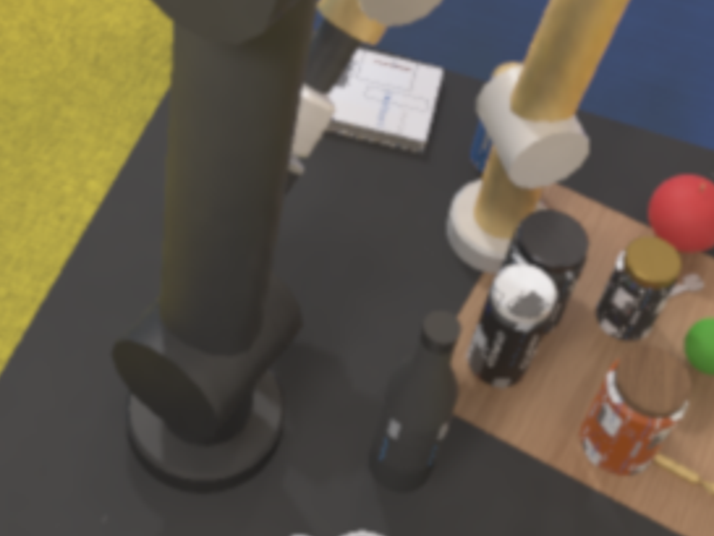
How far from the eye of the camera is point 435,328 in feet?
3.12

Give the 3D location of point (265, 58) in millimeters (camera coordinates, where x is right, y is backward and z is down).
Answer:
(-52, -688, -119)

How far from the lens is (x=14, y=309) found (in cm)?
218.9

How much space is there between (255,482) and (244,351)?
0.596ft

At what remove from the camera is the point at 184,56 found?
70.4 centimetres

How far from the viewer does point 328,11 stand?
1045mm

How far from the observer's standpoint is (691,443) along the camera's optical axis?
118.5 centimetres

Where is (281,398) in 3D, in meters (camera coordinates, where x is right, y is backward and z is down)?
(-0.069, -1.123, 0.118)

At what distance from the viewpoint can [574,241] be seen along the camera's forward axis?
1151mm

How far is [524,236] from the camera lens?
1.15 metres

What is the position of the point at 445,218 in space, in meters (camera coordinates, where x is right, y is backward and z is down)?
(0.096, -1.311, -0.054)

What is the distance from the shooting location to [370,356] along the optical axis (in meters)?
1.20

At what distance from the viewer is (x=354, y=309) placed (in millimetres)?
1230
